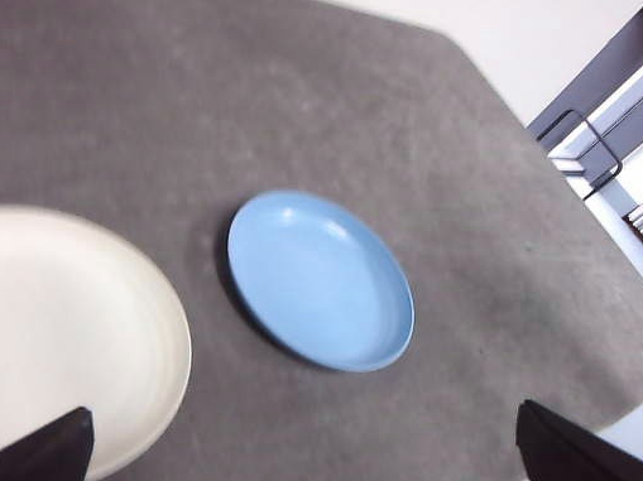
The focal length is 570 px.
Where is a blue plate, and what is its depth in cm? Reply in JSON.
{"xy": [321, 282], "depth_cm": 55.4}
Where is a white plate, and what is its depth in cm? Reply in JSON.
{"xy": [33, 316], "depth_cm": 39.6}
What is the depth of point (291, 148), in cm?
66.6
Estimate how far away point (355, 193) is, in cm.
68.1
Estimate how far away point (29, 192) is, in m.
0.451
